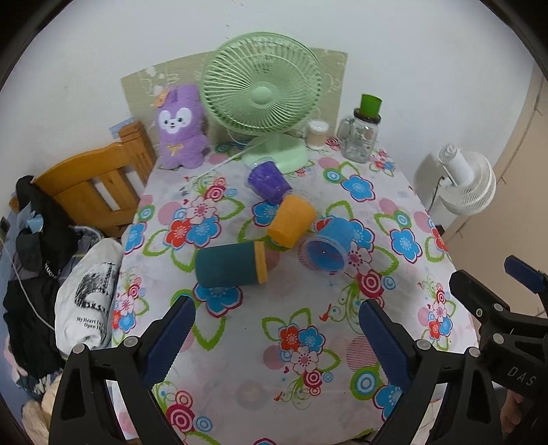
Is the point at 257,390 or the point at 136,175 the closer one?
the point at 257,390

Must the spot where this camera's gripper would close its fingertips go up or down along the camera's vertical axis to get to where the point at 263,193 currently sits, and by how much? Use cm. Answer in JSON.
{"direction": "up", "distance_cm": 12.5}

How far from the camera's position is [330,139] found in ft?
1.948

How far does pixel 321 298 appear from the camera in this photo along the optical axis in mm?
327

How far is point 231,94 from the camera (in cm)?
28.9

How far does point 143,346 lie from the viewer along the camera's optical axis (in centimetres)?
6.5

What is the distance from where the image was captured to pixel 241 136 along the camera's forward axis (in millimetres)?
550

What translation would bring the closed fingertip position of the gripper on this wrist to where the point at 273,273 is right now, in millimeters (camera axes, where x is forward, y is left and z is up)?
(222, 3, -24)

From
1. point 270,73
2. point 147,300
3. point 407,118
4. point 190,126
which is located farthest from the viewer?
point 407,118

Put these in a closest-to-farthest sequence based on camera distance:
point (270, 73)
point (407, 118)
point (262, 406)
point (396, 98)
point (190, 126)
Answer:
point (262, 406)
point (270, 73)
point (190, 126)
point (396, 98)
point (407, 118)

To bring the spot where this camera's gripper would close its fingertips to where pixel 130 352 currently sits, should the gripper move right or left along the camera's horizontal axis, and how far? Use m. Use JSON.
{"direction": "left", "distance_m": 0.057}

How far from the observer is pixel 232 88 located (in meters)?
0.274

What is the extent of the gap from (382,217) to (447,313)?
0.838 ft

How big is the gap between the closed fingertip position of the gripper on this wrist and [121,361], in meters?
0.097

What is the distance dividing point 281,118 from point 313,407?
18.79 inches

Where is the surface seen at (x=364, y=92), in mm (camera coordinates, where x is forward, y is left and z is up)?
(472, -264, 431)

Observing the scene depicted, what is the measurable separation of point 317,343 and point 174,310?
0.257 metres

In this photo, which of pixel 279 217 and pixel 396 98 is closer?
pixel 279 217

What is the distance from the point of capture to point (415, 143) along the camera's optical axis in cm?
62.8

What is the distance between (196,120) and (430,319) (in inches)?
26.28

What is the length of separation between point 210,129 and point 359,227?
1.575 feet

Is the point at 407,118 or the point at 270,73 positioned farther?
the point at 407,118

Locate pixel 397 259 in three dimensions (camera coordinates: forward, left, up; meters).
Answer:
(0.363, -0.239, -0.042)

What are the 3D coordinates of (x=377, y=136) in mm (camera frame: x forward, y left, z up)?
(609, -356, 354)

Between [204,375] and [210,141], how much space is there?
59.4cm

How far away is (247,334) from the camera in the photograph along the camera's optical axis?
11.64 inches

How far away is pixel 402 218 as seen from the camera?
421 millimetres
